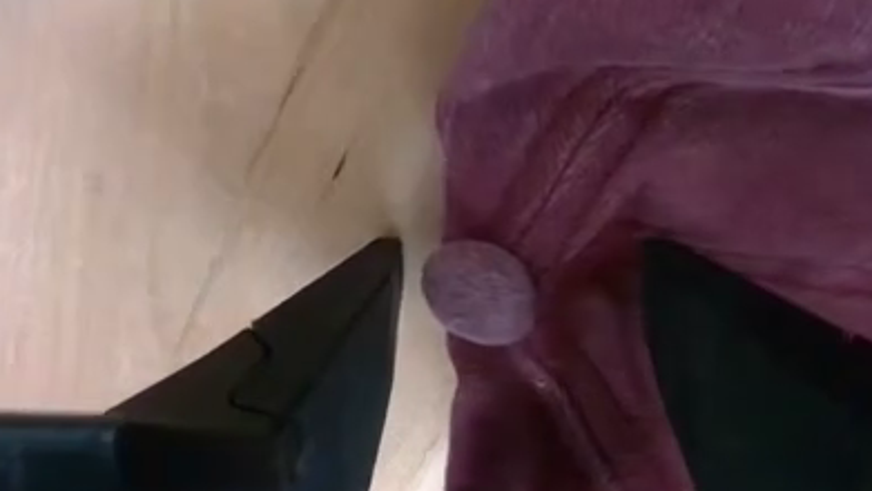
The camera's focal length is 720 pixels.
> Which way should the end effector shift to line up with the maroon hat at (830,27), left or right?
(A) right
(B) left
(A)
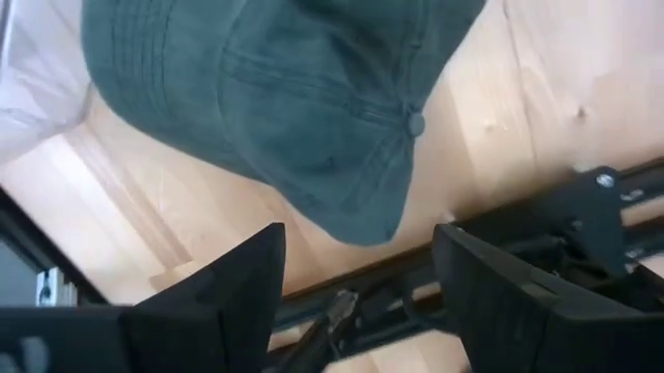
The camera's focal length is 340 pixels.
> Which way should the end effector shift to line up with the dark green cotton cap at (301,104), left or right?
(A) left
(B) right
(A)
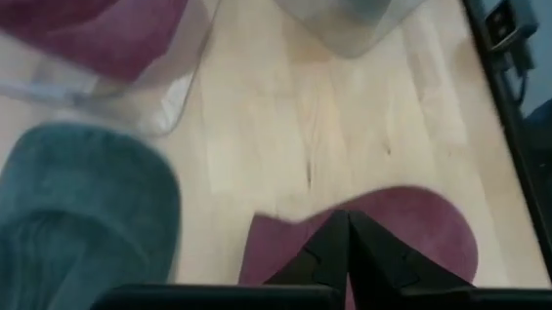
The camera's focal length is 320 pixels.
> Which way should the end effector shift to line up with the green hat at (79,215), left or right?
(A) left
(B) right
(A)
